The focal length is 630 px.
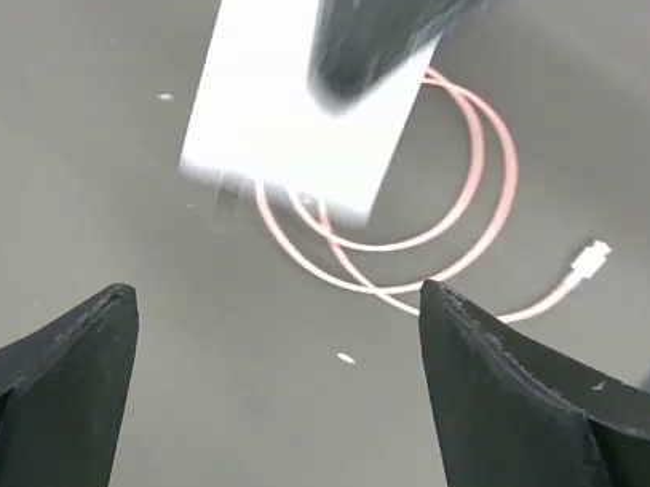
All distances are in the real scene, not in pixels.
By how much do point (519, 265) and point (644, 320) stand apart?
68 millimetres

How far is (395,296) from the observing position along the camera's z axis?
344mm

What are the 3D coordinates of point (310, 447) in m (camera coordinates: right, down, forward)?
(-0.008, 0.108, 0.336)

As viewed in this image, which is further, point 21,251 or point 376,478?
point 21,251

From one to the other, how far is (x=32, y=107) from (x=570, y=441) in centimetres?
37.9

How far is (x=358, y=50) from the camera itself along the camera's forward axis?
14.3 cm

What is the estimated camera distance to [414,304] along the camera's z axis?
0.343m

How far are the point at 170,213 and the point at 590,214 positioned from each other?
233 mm

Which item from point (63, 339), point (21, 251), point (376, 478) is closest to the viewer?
point (63, 339)

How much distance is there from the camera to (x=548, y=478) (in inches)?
3.11

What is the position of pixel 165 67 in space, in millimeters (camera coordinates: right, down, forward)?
(-98, -107, 370)

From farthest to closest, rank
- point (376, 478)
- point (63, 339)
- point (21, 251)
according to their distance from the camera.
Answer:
point (21, 251) > point (376, 478) > point (63, 339)

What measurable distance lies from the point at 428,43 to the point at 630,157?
249 mm

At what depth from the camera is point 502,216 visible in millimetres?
348

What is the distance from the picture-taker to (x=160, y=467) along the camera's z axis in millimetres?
337

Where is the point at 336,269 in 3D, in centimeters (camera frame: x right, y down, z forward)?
(0.5, 1.4, 34.8)

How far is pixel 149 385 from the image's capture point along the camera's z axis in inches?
13.51

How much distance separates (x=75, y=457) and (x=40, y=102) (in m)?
0.322

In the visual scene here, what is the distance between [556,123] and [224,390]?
23.6cm

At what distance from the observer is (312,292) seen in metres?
0.347

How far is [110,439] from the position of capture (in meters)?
0.126

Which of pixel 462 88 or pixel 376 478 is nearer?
pixel 376 478
